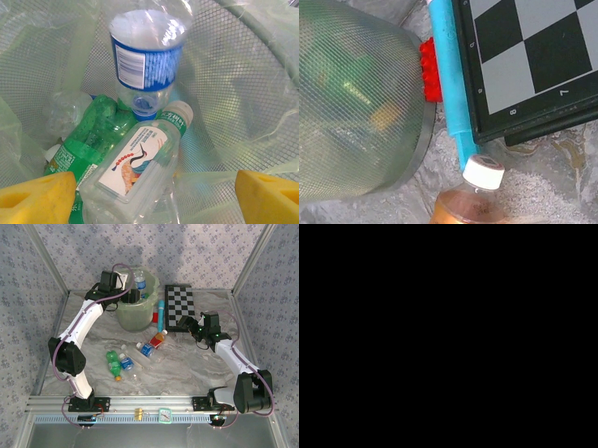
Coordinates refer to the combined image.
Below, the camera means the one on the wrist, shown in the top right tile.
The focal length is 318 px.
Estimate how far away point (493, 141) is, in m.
0.285
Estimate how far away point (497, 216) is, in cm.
24.5
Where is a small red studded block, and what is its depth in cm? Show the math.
Pixel: (429, 70)
Edge pixels: (426, 40), (434, 102)
Apparent size = √((434 - 426)² + (102 - 40)²) = 63 px
Actual size ≈ 6.6 cm
Depth = focal length × actual size / apparent size = 318 × 6.6 / 63 = 33.3 cm
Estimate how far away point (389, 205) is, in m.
0.402
